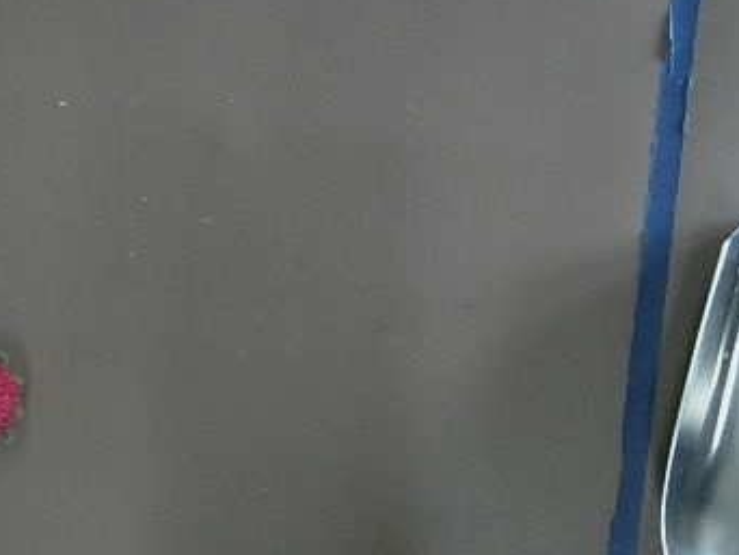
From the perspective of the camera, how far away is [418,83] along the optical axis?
343 mm

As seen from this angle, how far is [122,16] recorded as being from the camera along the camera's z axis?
1.162 feet

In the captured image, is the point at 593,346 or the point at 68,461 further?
the point at 68,461

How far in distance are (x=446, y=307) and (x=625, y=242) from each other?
0.214 ft

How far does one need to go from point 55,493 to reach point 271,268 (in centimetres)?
11.3

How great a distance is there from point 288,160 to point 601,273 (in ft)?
0.379

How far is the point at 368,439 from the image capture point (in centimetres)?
35.3

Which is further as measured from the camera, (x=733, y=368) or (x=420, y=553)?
(x=420, y=553)

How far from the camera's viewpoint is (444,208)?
34.5 cm

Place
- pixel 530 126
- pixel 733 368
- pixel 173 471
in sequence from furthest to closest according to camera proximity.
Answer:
pixel 173 471, pixel 530 126, pixel 733 368

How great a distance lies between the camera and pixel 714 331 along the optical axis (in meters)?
0.320

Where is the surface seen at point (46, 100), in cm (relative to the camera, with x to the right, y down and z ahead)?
(-11.5, -6.3, 35.9)

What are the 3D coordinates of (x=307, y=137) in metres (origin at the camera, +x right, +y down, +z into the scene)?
(-0.021, -0.049, 0.349)

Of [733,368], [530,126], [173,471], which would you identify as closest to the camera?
[733,368]

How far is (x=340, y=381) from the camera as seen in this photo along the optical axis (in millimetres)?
353

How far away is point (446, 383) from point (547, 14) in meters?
0.132

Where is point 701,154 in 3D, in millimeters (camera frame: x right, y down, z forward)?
(112, -42, 333)

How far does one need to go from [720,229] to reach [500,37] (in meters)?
0.100

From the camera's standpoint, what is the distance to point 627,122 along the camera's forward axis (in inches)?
13.21

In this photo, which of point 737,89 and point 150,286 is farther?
point 150,286

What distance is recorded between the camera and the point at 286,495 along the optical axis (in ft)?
1.173

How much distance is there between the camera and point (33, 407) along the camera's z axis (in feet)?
1.202

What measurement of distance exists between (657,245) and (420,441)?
4.19 inches
